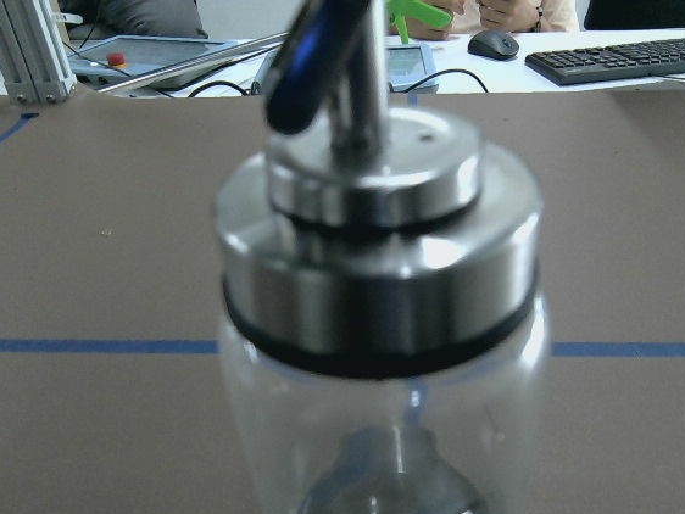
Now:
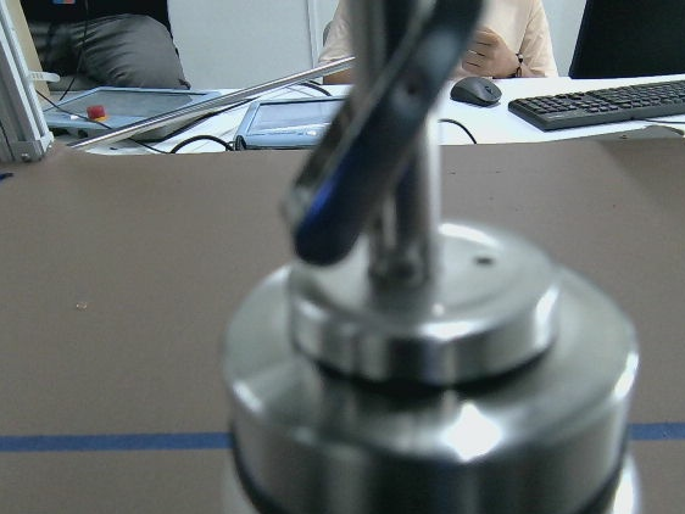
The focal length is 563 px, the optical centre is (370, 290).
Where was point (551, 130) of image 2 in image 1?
[567, 85]
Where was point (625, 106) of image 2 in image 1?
[643, 62]
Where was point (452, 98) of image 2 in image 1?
[470, 51]
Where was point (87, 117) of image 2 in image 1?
[107, 64]
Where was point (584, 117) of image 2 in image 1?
[601, 72]
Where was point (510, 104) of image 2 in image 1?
[527, 58]
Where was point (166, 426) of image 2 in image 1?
[184, 335]
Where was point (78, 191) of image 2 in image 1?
[101, 131]
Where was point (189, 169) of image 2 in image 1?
[207, 112]
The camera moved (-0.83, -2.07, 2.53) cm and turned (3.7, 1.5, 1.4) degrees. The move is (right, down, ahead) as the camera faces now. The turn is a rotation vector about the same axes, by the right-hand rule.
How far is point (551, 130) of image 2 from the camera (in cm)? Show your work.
Match in image 1: (567, 85)
Lens distortion: small
Without the rotation = (567, 85) rotated by (-3.7, -1.5, -1.4) degrees = (542, 122)
Parallax in x = 542 - 551 = -9 px, too small to triangulate
Depth by eye ≈ 93.2 cm
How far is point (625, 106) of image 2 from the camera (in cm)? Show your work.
Match in image 1: (643, 62)
Lens distortion: small
Without the rotation = (643, 62) rotated by (-3.7, -1.5, -1.4) degrees = (614, 100)
Parallax in x = 614 - 625 = -11 px
Pixels from centre = 614 - 370 = 244 px
Depth = (focal length · move right - pixels from centre · move ahead) / parallax = (563 · (-0.83) - 244 · 2.53) / (-11) = (-467.29 - 617.32) / (-11) = -1084.61 / (-11) = 98.6 cm
